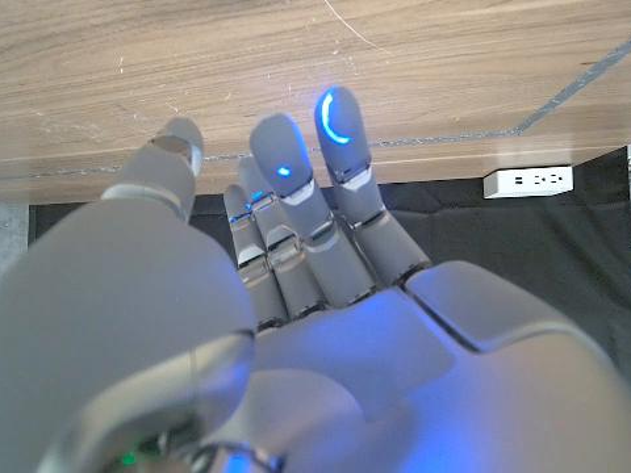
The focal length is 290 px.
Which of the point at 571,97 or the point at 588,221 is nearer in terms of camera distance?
the point at 571,97

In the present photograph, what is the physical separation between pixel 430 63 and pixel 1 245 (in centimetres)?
116.7

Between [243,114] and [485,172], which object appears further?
[485,172]

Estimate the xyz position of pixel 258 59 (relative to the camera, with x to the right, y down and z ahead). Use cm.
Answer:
(-5.0, -14.0, 25.5)

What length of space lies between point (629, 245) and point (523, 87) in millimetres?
509

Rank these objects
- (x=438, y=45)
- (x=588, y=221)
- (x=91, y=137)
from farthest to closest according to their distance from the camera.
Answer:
(x=588, y=221), (x=91, y=137), (x=438, y=45)

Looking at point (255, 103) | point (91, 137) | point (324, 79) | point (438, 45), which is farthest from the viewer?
point (91, 137)

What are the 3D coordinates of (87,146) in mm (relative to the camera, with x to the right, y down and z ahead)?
(-341, -124, 431)

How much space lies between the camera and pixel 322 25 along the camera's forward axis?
0.725 feet

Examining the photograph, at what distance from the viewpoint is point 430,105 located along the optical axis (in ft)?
1.134

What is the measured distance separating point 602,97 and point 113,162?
0.693 meters

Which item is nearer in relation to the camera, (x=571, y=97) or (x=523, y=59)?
(x=523, y=59)

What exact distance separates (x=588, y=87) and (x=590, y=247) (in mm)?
445

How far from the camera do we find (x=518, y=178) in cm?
60.8

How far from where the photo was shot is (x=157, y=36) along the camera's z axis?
22.4cm

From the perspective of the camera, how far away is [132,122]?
364 millimetres

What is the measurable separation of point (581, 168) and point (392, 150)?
42.7cm

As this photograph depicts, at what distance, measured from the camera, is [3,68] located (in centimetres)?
25.4

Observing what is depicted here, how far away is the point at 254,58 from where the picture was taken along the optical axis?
25.3 centimetres

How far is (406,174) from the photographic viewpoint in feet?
2.041

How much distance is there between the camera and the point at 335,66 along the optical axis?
0.268 meters

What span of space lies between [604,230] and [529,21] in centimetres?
59.3

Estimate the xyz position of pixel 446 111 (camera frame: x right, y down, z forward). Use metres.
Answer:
(0.156, -0.138, 0.360)
